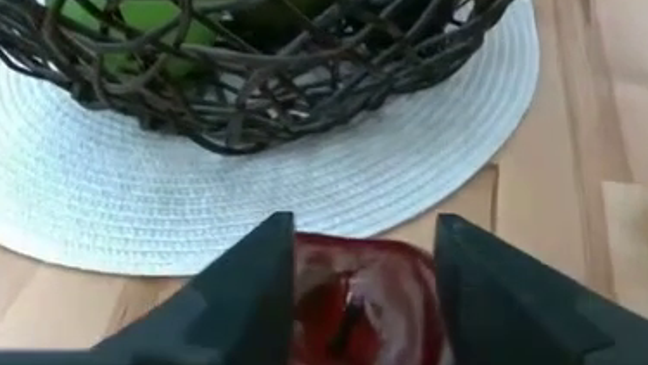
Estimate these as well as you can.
The dark red apple at x=355, y=339 and point x=612, y=38: which one is nearer to the camera?
=> the dark red apple at x=355, y=339
depth of point x=196, y=120
=> 219 millimetres
Can you estimate how far the dark red apple at x=355, y=339 is from point x=196, y=120?
=> 131 millimetres
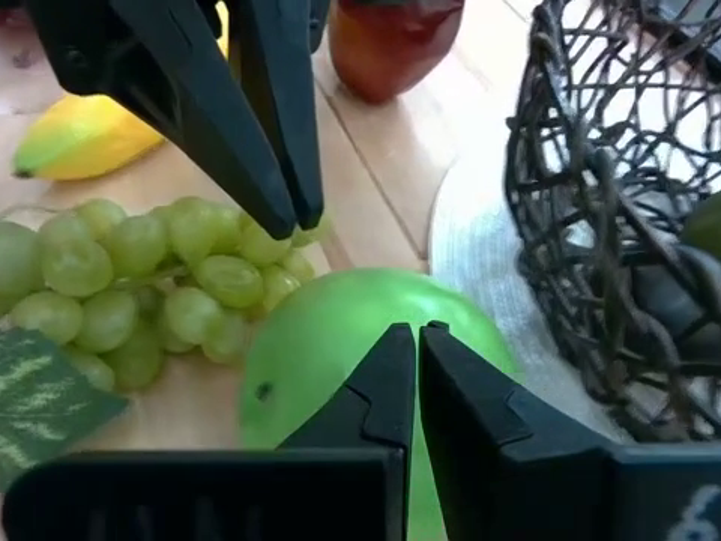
Point x=287, y=245 and the apple at x=352, y=338: which one is nearer to the camera?
=> the apple at x=352, y=338
depth of point x=202, y=247
=> 169 millimetres
Can you estimate how far the apple at x=352, y=338 is from point x=493, y=122?
=> 243 millimetres
